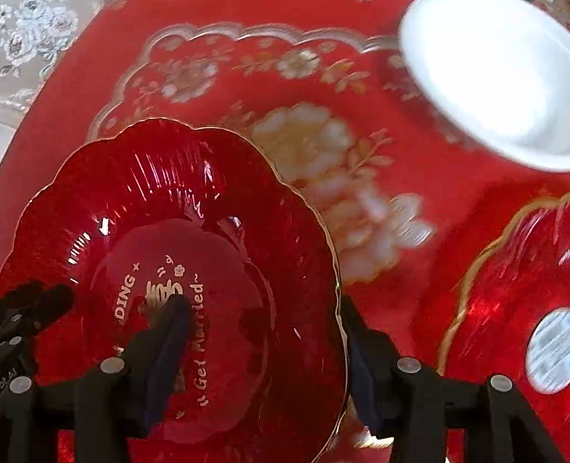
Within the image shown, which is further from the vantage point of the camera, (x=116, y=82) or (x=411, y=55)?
(x=116, y=82)

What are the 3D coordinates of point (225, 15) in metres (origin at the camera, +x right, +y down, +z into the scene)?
(-0.049, -0.190, 0.240)

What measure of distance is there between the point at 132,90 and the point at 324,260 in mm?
227

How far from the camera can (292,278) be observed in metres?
0.135

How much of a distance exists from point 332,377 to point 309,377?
1.4 centimetres

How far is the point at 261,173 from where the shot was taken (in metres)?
0.139

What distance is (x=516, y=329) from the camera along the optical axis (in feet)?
0.425

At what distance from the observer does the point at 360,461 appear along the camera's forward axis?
13.2cm

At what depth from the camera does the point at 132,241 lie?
17.5cm

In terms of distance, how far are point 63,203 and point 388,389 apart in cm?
18.8

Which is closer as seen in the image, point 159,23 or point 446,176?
point 446,176

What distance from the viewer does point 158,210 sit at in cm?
17.2

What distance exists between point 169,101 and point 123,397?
21.5 centimetres

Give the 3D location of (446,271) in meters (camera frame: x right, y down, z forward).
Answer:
(0.080, 0.020, 0.148)

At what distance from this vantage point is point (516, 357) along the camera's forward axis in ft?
0.414

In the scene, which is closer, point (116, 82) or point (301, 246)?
point (301, 246)

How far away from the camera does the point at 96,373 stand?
68 millimetres
